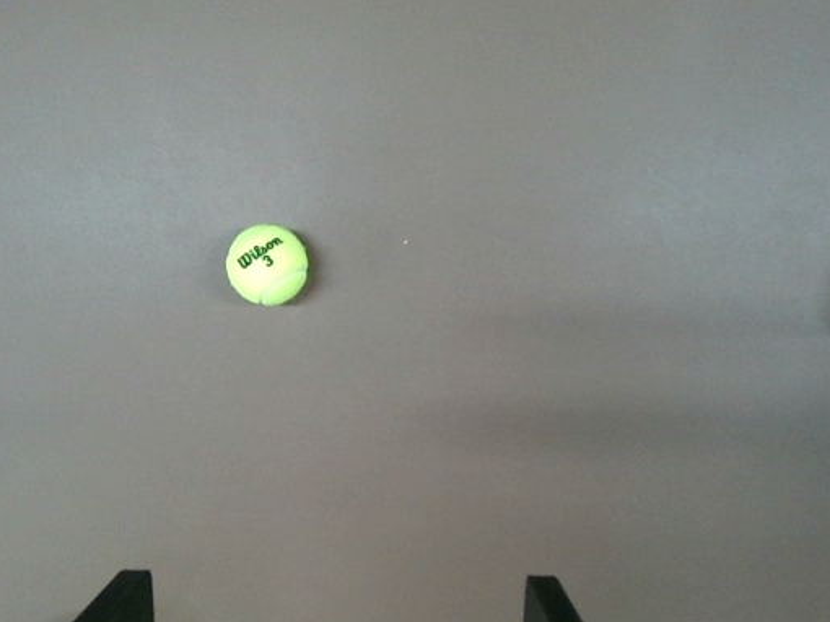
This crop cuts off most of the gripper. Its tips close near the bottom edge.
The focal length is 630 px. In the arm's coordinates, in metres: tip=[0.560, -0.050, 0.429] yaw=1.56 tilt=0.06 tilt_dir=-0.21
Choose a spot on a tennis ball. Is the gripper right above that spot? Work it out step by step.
Tennis ball: pixel (267, 262)
Spot straight below the gripper: (373, 372)
Offset right in the picture ~ -0.084 m
Offset up in the picture ~ 0.101 m
Picture right, in the arm's axes = (cos(yaw), sin(yaw)) = (cos(1.56), sin(1.56)) = (0.011, 1.000)
Picture up, in the arm's axes = (-sin(yaw), cos(yaw)) = (-1.000, 0.011)
Move = offset right * picture right + offset up * picture up = -0.084 * (0.011, 1.000) + 0.101 * (-1.000, 0.011) = (-0.102, -0.083) m
Goal = tip + move = (0.560, -0.050) + (-0.102, -0.083) = (0.458, -0.133) m
Distance to move = sqrt((-0.102)**2 + (-0.083)**2) = 0.132 m
Lined up (within 0.02 m)? 0.132 >= 0.02, so no
